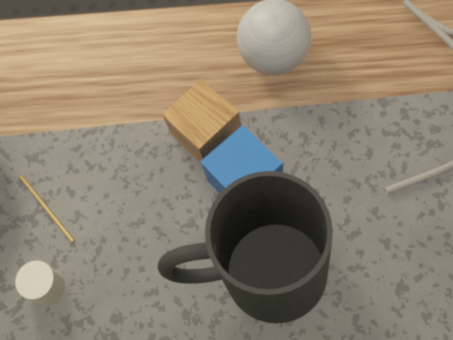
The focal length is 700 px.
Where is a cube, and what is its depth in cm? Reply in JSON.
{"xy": [202, 120], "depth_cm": 49.9}
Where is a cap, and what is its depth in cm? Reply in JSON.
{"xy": [39, 282], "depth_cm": 48.3}
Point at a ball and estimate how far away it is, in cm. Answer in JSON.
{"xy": [274, 37], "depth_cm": 50.3}
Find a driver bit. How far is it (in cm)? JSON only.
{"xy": [47, 209], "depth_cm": 52.7}
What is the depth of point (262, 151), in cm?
48.4
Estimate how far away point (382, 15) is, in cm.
56.0
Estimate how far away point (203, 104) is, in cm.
50.4
